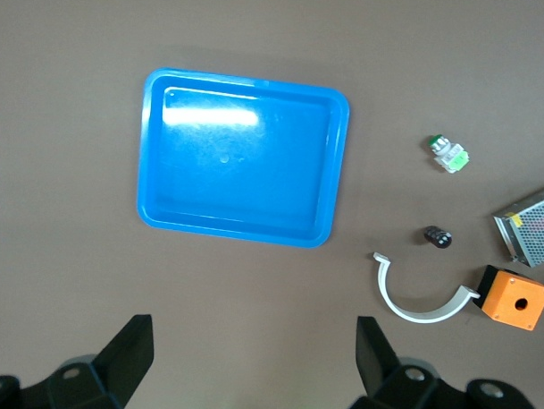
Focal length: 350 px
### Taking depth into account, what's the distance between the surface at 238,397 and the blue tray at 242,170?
That's roughly 44.5 centimetres.

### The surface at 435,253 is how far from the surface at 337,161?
Looks like 24.8 centimetres.

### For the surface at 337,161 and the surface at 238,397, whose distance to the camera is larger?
The surface at 238,397 sits farther back.

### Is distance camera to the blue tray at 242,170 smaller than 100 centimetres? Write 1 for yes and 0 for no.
1

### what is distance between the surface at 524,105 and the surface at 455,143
That's roughly 12.7 centimetres.

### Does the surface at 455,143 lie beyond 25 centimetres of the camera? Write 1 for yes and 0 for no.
1

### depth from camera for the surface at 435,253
It's roughly 61.4 centimetres from the lens.

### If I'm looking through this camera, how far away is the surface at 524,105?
Close to 56.3 centimetres.

